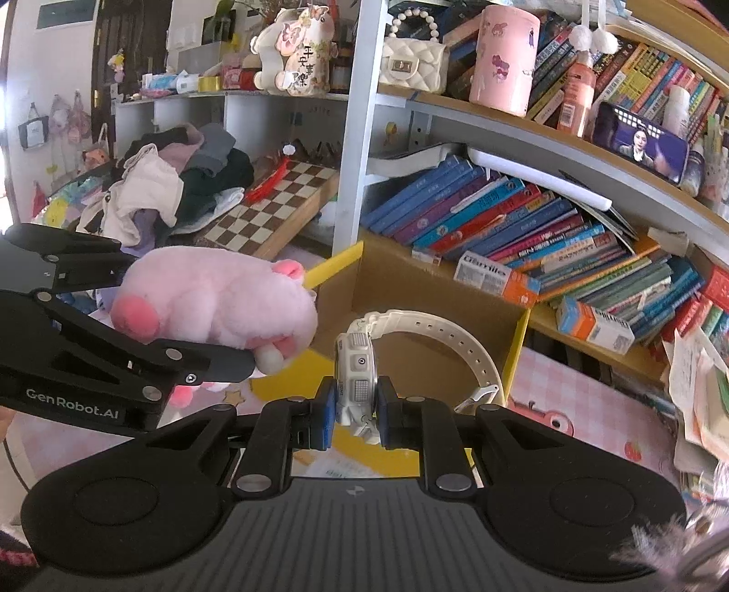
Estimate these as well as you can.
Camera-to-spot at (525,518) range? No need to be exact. 4 cm.
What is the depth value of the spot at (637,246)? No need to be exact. 41 cm.
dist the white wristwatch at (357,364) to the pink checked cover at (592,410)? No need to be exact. 46 cm.
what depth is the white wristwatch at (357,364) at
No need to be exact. 13 cm.
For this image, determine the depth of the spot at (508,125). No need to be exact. 48 cm.
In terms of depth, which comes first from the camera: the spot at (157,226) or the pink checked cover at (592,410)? The pink checked cover at (592,410).
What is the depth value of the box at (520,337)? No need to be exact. 32 cm.
